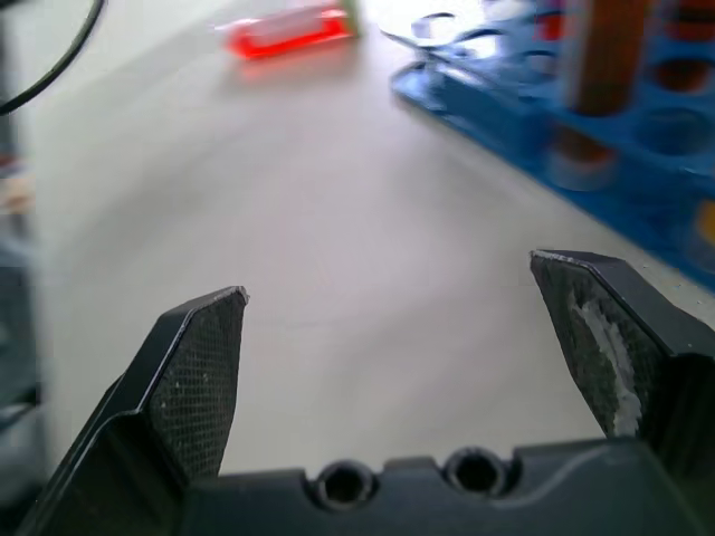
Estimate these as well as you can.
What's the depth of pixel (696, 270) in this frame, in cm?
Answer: ~17.4 cm
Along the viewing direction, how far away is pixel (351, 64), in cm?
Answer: ~32.9 cm
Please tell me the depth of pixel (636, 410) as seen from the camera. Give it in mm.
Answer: ~65 mm
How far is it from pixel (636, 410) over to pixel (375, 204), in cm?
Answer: ~18.9 cm
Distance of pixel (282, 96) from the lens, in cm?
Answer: ~32.2 cm
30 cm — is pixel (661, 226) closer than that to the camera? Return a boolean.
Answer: True
